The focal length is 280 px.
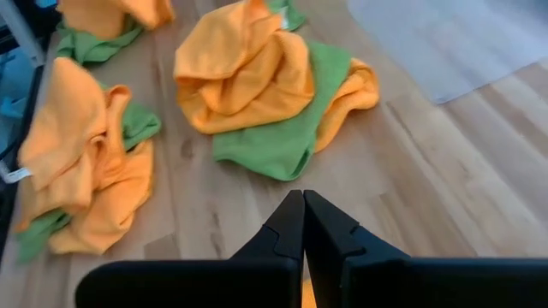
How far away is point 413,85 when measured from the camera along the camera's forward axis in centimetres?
32.2

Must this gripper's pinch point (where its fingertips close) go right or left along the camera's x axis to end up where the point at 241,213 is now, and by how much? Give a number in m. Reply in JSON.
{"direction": "left", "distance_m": 0.050}

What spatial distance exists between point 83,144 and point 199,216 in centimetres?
14.4

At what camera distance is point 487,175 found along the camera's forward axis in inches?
10.08

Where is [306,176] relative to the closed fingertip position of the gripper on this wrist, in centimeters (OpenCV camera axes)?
(1.9, 0.5, 18.7)

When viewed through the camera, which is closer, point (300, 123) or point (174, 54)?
point (300, 123)

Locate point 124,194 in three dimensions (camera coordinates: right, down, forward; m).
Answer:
(-0.169, 0.043, 0.300)

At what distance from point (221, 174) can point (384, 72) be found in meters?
0.233

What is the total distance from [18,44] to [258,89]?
61.2cm

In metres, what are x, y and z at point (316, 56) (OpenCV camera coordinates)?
(0.042, -0.114, 0.319)

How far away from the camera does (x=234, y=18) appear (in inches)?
13.77

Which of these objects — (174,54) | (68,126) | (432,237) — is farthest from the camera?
(174,54)

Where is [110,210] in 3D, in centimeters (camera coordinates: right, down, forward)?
(-17.7, 5.8, 28.7)

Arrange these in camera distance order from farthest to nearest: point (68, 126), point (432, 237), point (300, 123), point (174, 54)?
point (174, 54) → point (68, 126) → point (300, 123) → point (432, 237)

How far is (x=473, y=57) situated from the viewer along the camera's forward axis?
32.2 centimetres

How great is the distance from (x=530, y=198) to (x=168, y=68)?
0.476 m

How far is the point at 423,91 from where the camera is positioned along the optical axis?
1.033ft

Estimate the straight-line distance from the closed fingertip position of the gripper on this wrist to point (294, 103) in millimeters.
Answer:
198

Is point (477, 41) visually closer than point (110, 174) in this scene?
No

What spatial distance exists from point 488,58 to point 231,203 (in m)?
0.335

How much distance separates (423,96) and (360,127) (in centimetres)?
8.0

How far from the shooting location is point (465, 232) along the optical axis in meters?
0.238

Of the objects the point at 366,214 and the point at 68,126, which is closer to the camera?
the point at 366,214

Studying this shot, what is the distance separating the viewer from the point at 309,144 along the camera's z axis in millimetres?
285

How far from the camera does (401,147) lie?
0.289 meters

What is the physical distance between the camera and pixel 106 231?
0.284 meters

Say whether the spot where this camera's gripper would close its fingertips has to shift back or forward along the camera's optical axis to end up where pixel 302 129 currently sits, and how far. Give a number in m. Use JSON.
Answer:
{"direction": "forward", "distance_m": 0.176}
